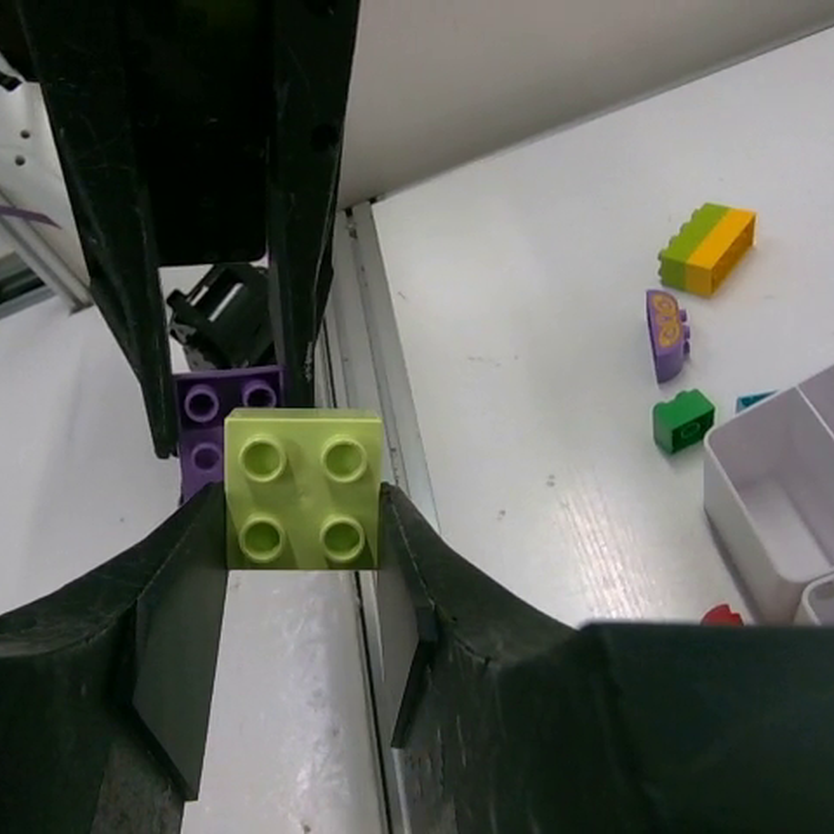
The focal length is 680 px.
Suppose the image is mirrored top-to-bottom; is the lime-green brick at 301,464 then positioned lower in it than the purple brick at 668,329? No
A gripper starting at the camera moves straight at a fixed speed. Which of the lime-green brick at 301,464 or the small green brick at 683,421 takes more time to reach? The small green brick
With the camera turning leftward, would whatever is at the centre of the current view leave the shot earlier or later than the small green brick at 683,421? Later
To focus on the small green brick at 683,421 instead of the lime-green brick at 301,464, should a photographer set the lens nearer or farther? Farther
Mirror this picture across its horizontal midline: is the purple brick at 668,329 now left or right of centre? Right
